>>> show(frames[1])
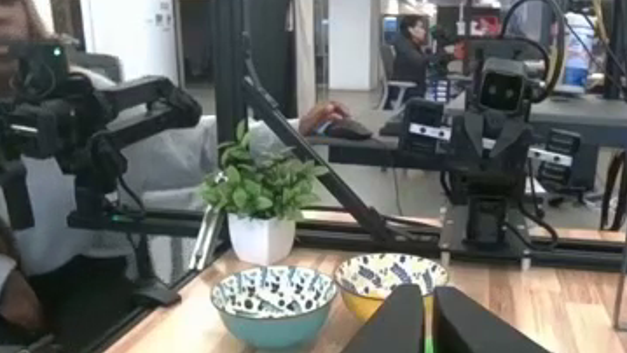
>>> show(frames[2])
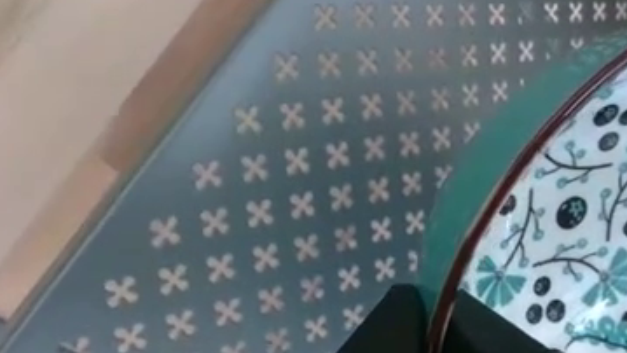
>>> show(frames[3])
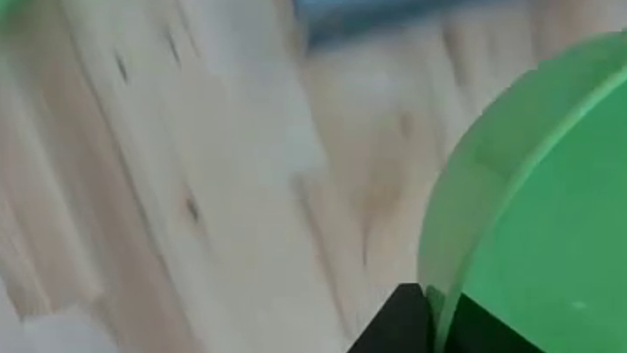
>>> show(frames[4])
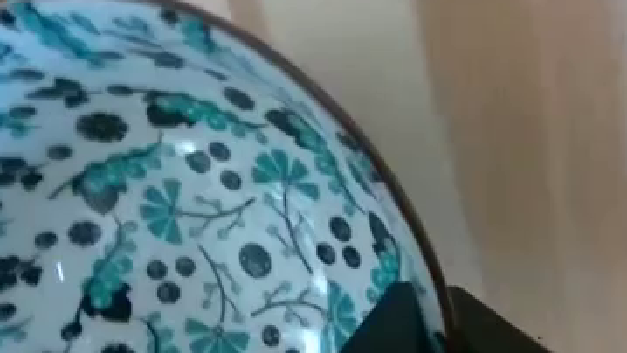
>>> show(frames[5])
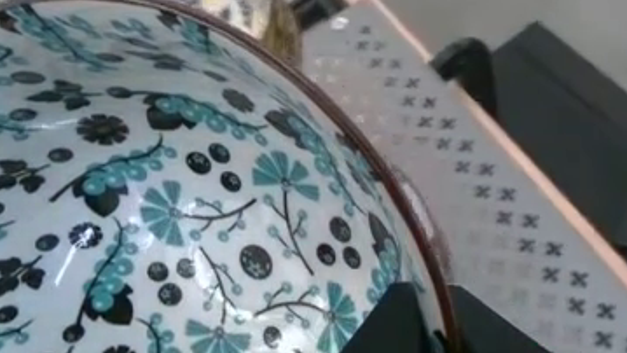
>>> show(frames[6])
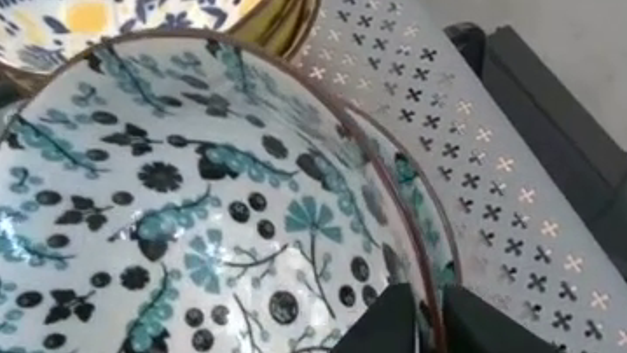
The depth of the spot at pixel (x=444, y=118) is 9 inches.
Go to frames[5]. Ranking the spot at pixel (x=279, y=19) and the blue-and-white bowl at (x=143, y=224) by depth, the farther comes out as the spot at pixel (x=279, y=19).
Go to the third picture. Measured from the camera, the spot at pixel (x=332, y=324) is 12 inches away.
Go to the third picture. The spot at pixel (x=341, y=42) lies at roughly 11 inches from the camera.
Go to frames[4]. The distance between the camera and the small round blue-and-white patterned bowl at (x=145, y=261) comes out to 6 inches.
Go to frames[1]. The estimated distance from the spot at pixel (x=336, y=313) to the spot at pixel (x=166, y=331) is 7 inches.
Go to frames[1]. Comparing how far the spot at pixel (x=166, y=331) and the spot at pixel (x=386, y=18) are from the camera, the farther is the spot at pixel (x=386, y=18).
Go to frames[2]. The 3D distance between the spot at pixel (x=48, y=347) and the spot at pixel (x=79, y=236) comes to 1 inch.
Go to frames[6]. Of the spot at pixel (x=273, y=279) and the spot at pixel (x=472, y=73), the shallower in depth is the spot at pixel (x=273, y=279).
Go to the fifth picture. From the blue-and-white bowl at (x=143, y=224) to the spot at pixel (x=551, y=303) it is 6 inches.
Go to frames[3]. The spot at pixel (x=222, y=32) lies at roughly 11 inches from the camera.
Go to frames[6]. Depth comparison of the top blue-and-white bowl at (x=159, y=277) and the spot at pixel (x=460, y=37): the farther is the spot at pixel (x=460, y=37).
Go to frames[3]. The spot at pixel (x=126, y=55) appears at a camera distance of 11 inches.
